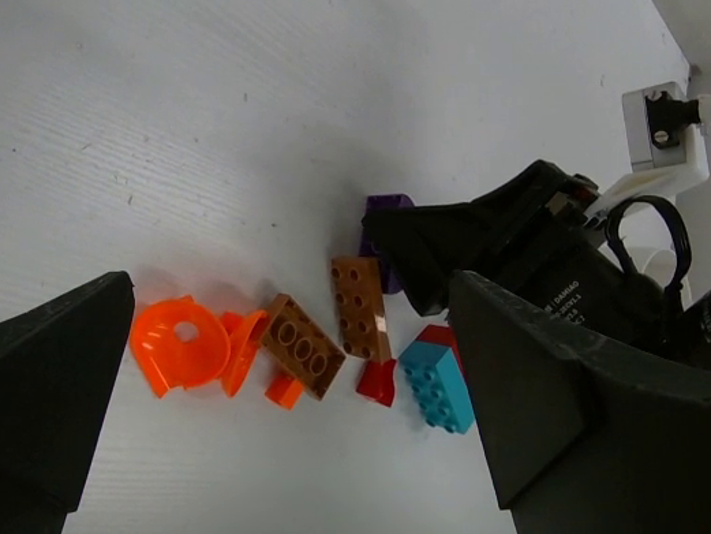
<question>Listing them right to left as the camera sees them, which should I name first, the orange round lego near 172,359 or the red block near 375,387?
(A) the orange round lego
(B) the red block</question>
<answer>(B)</answer>
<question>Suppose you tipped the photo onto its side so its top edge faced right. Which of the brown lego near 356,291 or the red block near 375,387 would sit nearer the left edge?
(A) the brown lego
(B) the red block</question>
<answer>(B)</answer>
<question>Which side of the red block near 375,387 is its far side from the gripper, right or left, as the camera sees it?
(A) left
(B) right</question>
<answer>(B)</answer>
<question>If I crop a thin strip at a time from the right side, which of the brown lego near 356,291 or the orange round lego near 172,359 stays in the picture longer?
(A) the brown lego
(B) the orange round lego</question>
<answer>(B)</answer>
